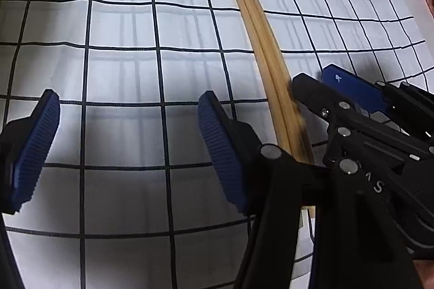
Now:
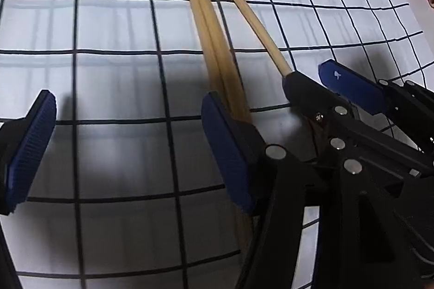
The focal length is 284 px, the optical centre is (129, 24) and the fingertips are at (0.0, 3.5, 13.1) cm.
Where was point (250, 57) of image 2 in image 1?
[287, 56]
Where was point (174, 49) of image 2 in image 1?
[233, 49]
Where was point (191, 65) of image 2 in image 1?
[246, 61]
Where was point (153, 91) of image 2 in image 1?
[218, 81]
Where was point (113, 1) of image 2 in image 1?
[182, 9]
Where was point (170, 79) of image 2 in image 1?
[231, 72]
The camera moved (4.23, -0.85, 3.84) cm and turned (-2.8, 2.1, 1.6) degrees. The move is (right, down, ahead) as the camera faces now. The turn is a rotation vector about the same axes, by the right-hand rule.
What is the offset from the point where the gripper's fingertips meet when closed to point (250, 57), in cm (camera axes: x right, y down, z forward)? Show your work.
Same point in image 1: (287, 56)
Lens distortion: too large to triangulate
Depth ~ 16.6 cm
Right of the camera ~ 7.6 cm
Down from the camera ~ 2.1 cm
From the fingertips = (right, down, depth) - fingertips = (7.6, 2.1, 16.6) - (0.0, 3.5, 13.1) = (7.6, -1.4, 3.5) cm
If I closed now, would that point be between the fingertips? no
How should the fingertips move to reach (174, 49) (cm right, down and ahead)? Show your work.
Same point in image 1: (233, 49)
Lens distortion: too large to triangulate
Depth ~ 16.3 cm
Right of the camera = (x - centre x) * depth / focal length = (174 - 129) * 16.3 / 284 = 2.6 cm
Down from the camera = (y - centre y) * depth / focal length = (49 - 24) * 16.3 / 284 = 1.4 cm
From the fingertips = (right, down, depth) - fingertips = (2.6, 1.4, 16.3) - (0.0, 3.5, 13.1) = (2.6, -2.1, 3.2) cm
If I closed now, would that point be between the fingertips? no
